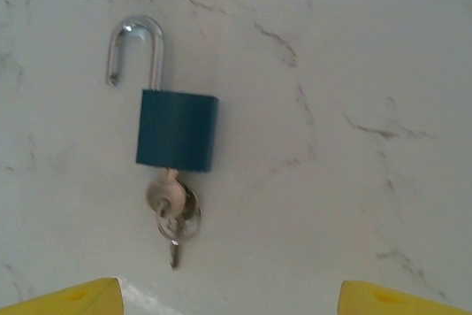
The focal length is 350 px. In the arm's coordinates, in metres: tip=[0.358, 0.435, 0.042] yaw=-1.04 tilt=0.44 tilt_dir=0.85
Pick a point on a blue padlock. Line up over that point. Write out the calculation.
Blue padlock: at (177, 131)
Where the gripper would land: (241, 267)
Gap right in the image ~ -0.018 m
Gap up in the image ~ 0.046 m
Image right, in the arm's axes = (cos(yaw), sin(yaw)) = (cos(-1.04), sin(-1.04)) = (0.506, -0.862)
Image up, in the arm's axes = (-sin(yaw), cos(yaw)) = (0.862, 0.506)
Move = gap right * image right + gap up * image up = -0.018 * (0.506, -0.862) + 0.046 * (0.862, 0.506) = (0.031, 0.039) m
Goal = tip + move = (0.358, 0.435) + (0.031, 0.039) = (0.389, 0.474) m
Length of the move = sqrt(0.031**2 + 0.039**2) = 0.050 m
Lined up already (within 0.02 m)? 0.050 >= 0.02, so no
